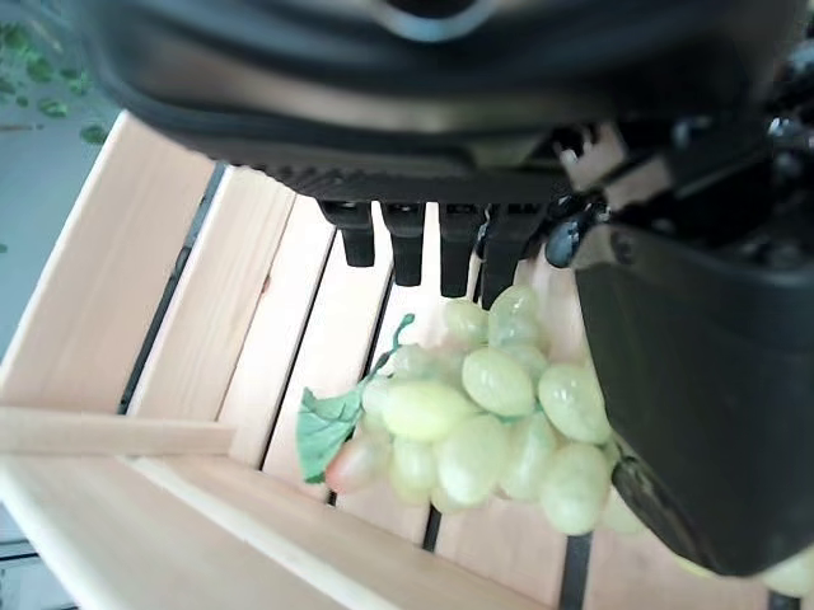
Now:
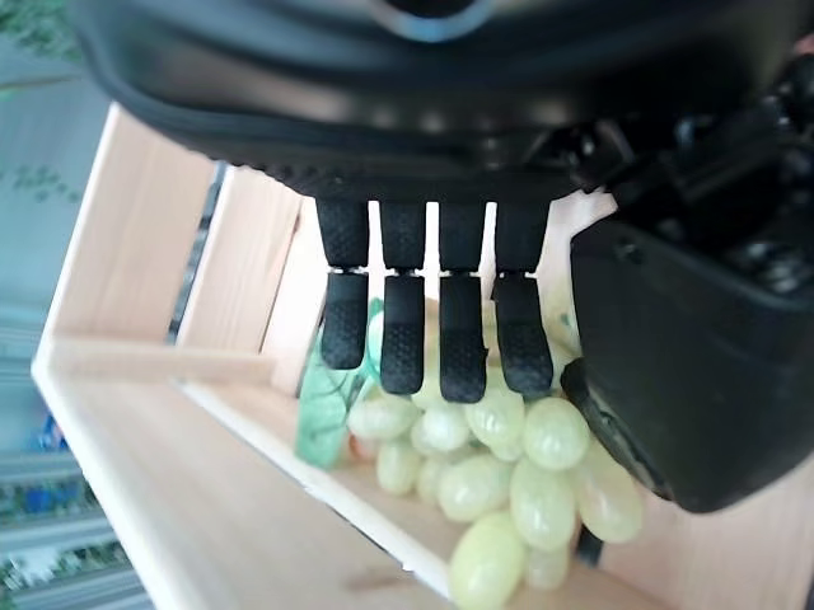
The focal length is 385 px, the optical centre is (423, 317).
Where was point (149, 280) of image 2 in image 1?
[105, 346]
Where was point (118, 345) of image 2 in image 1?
[68, 416]
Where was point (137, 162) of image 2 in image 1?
[105, 228]
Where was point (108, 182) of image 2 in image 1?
[73, 248]
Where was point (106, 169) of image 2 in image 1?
[72, 235]
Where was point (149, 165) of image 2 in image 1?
[117, 232]
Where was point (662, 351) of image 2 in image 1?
on the gripper
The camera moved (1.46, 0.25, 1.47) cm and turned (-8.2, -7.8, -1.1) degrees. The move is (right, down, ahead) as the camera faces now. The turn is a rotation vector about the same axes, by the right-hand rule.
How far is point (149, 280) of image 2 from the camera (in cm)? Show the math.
Same point in image 1: (105, 346)
Lens distortion: small
Corrected for the turn = (105, 346) rotated by (8.2, 7.8, 1.1) degrees = (185, 286)
Parallax in x = 185 - 149 = 36 px
Pixels from centre = 185 - 423 = -238 px
Depth = (focal length × move right - pixels from centre × move ahead) / parallax = (385 × 1.46 - (-238) × 1.47) / 36 = (562.1 - (-349.86)) / 36 = 911.96 / 36 = 25.3 cm
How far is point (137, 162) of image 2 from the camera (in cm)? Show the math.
Same point in image 1: (105, 228)
Lens distortion: small
Corrected for the turn = (105, 228) rotated by (8.2, 7.8, 1.1) degrees = (176, 174)
Parallax in x = 176 - 137 = 39 px
Pixels from centre = 176 - 423 = -247 px
Depth = (focal length × move right - pixels from centre × move ahead) / parallax = (385 × 1.46 - (-247) × 1.47) / 39 = (562.1 - (-363.09)) / 39 = 925.19 / 39 = 23.7 cm
